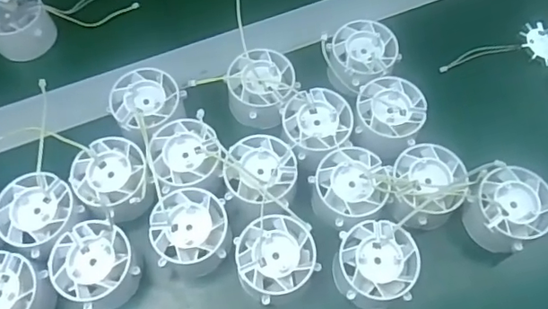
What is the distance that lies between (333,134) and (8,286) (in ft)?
0.749

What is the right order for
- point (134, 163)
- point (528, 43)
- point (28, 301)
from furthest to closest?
point (528, 43) > point (134, 163) > point (28, 301)

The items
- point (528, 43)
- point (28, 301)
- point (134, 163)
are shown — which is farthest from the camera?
point (528, 43)

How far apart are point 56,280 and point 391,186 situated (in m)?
0.218

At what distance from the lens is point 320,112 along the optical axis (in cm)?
38.5

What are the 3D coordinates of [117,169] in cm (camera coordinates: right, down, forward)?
(-10.6, 1.0, 36.9)

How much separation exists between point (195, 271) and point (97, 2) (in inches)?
9.57

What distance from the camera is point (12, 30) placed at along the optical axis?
1.369 feet

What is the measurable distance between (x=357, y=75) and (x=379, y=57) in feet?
0.071

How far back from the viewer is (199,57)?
1.409 ft

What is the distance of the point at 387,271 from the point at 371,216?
0.120 ft

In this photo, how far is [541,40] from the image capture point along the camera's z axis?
1.417 ft

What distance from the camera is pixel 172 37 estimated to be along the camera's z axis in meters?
0.538

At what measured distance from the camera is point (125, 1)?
46.6 centimetres

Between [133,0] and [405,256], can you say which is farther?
[133,0]

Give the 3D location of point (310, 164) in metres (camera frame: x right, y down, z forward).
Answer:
(0.026, 0.007, 0.377)

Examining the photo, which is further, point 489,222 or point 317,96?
point 317,96

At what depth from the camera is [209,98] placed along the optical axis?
415mm

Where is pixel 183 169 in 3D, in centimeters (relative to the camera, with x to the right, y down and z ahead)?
(-6.1, 1.0, 36.5)

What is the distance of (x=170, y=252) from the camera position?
34.7cm

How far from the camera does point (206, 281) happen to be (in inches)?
14.74

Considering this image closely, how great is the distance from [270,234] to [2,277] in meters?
0.166
